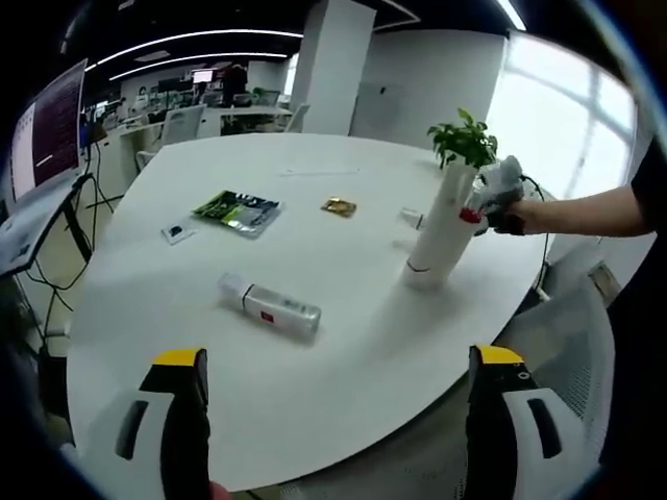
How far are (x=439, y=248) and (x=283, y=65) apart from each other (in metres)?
6.76

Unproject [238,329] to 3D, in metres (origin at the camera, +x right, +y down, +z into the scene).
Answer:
(-0.111, 0.089, 0.216)

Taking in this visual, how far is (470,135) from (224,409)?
1.17m

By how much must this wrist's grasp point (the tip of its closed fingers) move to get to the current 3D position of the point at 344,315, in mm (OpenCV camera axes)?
(10, 29, 137)

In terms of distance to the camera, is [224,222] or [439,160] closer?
[224,222]

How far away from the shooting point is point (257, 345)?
8.19 inches

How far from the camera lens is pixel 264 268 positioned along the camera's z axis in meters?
0.29

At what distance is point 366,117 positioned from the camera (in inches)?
130.08

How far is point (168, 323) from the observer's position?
0.634 ft

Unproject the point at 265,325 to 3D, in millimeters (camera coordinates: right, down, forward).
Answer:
(-82, 85, 229)

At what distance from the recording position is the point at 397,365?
217mm

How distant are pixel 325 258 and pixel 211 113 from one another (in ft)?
8.06

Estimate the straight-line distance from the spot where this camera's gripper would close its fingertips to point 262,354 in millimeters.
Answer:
123

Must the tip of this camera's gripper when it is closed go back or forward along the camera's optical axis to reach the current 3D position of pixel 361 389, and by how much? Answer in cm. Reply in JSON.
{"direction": "forward", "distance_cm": 6.7}

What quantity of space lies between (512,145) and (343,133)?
231.6 centimetres

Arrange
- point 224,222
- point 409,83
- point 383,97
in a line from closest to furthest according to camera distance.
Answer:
1. point 224,222
2. point 409,83
3. point 383,97

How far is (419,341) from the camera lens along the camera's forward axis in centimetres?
24.6

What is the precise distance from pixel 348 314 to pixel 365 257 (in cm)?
11.5

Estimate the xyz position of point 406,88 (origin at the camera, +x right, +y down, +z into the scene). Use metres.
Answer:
(1.002, -2.356, 2.470)

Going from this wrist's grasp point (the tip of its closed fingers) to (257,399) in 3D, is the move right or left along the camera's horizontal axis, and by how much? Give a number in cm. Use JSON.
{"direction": "left", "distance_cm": 7.3}

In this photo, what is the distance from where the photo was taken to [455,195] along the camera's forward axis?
22.9cm

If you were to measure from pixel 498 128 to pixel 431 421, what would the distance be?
273.5 cm

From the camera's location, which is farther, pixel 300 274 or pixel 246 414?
pixel 300 274

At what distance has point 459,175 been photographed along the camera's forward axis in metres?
0.21

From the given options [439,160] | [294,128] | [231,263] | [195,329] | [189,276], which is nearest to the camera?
[195,329]

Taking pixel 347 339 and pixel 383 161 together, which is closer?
pixel 347 339

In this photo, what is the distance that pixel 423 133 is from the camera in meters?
2.53
